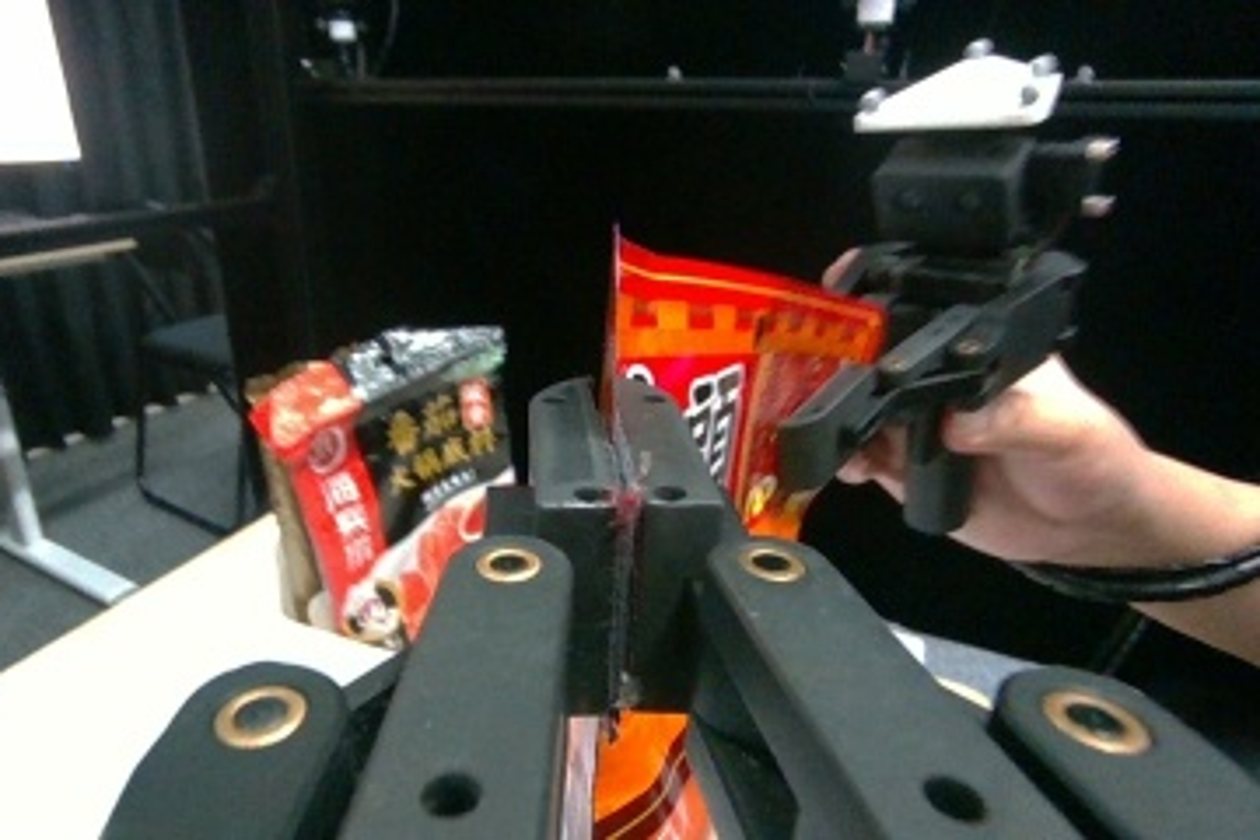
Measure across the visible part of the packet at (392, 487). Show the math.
True span ≈ 14.8 cm
Edge pixels: (273, 497), (510, 479)
Span in pixels = √((510 - 273)² + (497 - 479)²) = 238 px
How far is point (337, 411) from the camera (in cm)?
39.6
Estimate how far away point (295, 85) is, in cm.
136.3
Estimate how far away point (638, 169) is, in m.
1.143
